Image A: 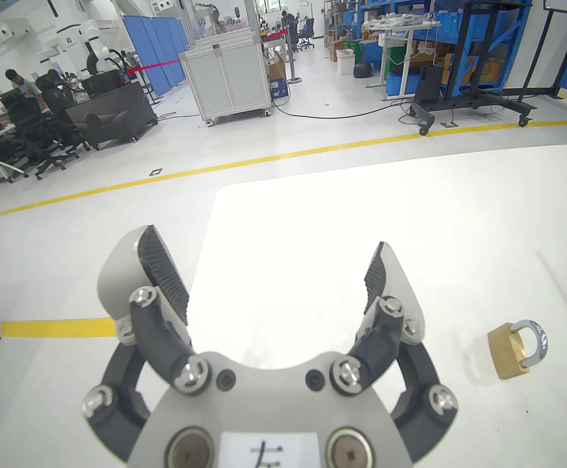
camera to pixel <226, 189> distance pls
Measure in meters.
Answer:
approximately 0.48 meters
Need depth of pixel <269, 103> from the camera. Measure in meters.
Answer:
approximately 2.74 meters
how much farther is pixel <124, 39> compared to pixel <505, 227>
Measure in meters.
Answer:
approximately 4.73 meters
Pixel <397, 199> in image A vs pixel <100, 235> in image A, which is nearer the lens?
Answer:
pixel <397, 199> in image A
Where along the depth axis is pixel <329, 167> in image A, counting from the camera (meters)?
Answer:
approximately 1.73 meters
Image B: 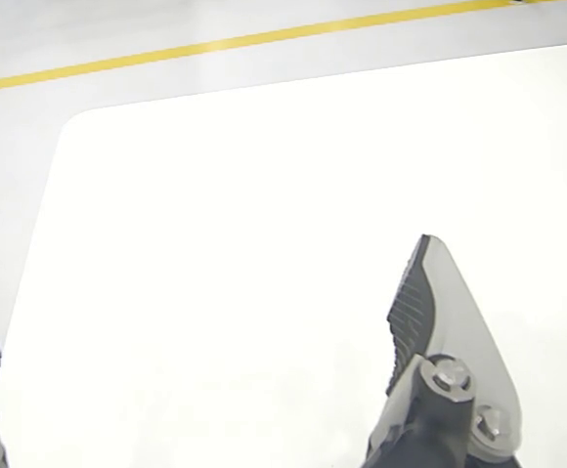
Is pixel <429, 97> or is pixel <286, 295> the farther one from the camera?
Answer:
pixel <429, 97>
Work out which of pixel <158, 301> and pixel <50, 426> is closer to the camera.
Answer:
pixel <50, 426>
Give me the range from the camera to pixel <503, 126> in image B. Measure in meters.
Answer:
approximately 0.41 meters
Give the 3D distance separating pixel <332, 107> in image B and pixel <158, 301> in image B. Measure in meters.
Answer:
approximately 0.24 meters
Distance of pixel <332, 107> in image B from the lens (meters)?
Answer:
approximately 0.44 meters
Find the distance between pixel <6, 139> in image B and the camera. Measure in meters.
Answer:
approximately 1.59 meters
